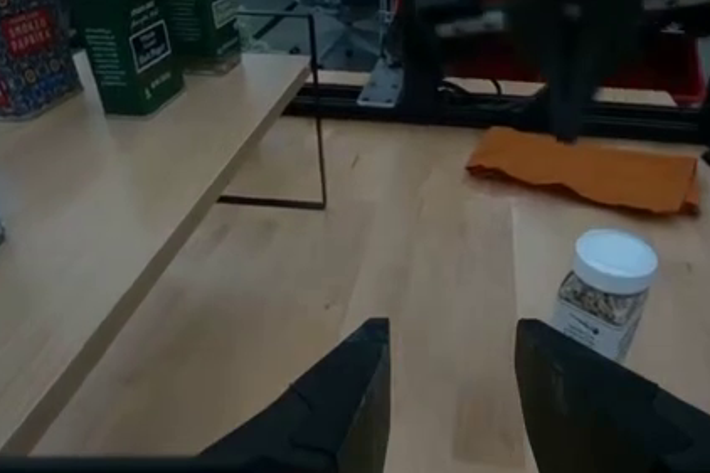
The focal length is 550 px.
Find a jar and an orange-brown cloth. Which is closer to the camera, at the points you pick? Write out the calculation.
Jar: pixel (606, 285), depth ≈ 29.5 cm
Orange-brown cloth: pixel (621, 177), depth ≈ 58.9 cm
Depths: 29.5 < 58.9
Closer: jar
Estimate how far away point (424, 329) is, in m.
0.408
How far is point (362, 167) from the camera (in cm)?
61.1
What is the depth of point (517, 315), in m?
0.422
